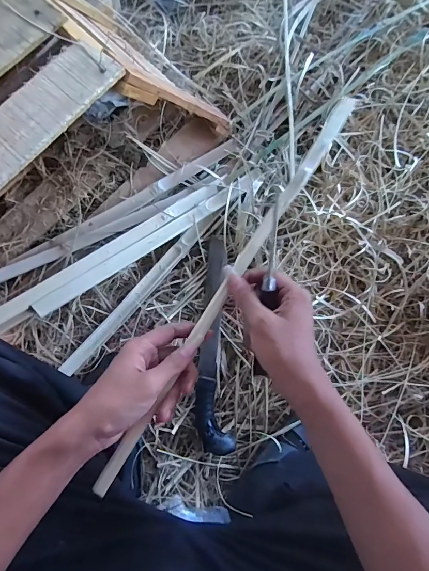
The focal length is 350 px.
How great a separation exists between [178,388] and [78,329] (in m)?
0.38

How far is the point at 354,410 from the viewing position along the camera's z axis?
62.0 cm

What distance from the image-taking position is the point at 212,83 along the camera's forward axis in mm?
755

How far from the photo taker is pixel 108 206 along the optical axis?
687 mm

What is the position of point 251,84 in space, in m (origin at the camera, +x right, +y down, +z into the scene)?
(0.080, -0.437, 0.765)

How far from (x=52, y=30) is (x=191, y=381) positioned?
17.75 inches

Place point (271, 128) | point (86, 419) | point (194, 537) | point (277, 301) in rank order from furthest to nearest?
point (271, 128) → point (194, 537) → point (277, 301) → point (86, 419)

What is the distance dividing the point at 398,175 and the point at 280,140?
22.7 centimetres

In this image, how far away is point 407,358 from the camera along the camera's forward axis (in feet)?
2.02

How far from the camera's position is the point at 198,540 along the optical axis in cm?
38.5

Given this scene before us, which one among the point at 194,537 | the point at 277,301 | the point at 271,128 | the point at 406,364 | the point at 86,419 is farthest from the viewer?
the point at 271,128

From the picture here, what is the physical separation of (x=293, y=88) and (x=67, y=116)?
1.629 feet

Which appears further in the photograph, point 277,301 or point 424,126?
point 424,126

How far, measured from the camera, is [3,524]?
0.28 meters

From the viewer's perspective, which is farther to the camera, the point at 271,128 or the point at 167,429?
the point at 271,128

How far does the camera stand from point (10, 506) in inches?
11.07

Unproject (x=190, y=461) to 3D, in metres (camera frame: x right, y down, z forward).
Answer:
(-0.040, 0.301, 0.604)

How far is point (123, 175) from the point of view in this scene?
70.3 centimetres

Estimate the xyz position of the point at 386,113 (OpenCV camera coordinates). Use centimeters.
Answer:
(31.9, -31.8, 65.3)

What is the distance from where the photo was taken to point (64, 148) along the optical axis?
0.67 m

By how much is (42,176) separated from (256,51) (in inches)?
20.38

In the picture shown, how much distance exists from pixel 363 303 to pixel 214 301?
368mm

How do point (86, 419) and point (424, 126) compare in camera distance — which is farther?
point (424, 126)
